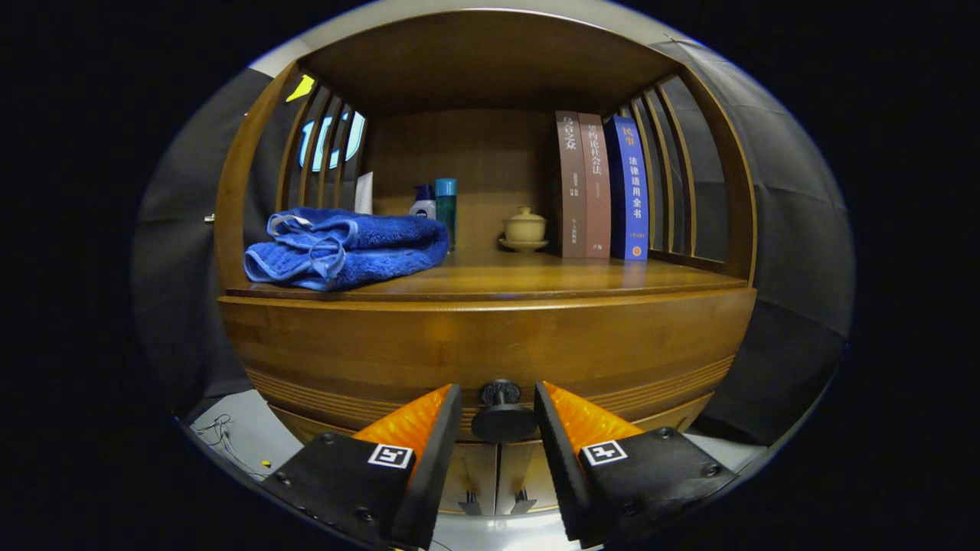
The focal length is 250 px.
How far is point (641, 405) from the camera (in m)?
0.170
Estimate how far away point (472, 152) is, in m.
0.445
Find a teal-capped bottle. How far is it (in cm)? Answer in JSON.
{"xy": [445, 210], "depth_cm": 39.9}
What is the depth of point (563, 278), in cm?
20.7
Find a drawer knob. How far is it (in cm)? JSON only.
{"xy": [501, 417], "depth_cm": 12.2}
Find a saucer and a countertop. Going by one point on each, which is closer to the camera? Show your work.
Saucer: pixel (524, 246), depth ≈ 40.5 cm
Countertop: pixel (537, 279), depth ≈ 20.0 cm
Depths: 20.0 < 40.5
Answer: countertop
